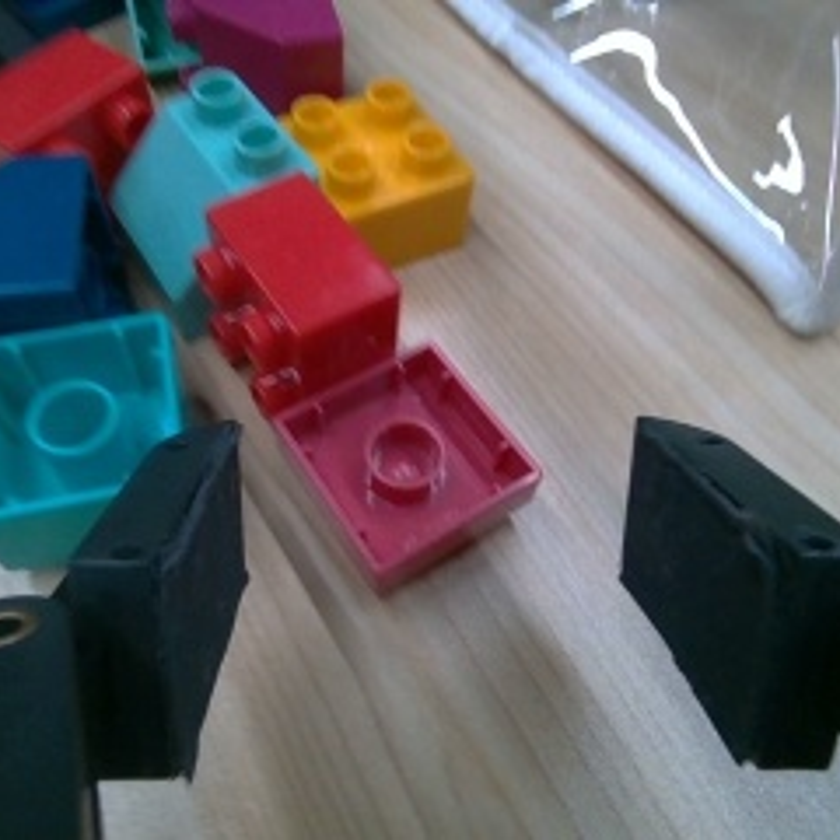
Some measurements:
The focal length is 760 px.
Input: If x were measured leftward from the right edge, which of the teal hollow brick at column 68, row 393 and the image centre would have the higher x, the object or the centre?
Output: The object
Input: Sorting the image centre and the teal hollow brick at column 68, row 393 by x ascending, which comes first, the centre or the object?
Output: The object
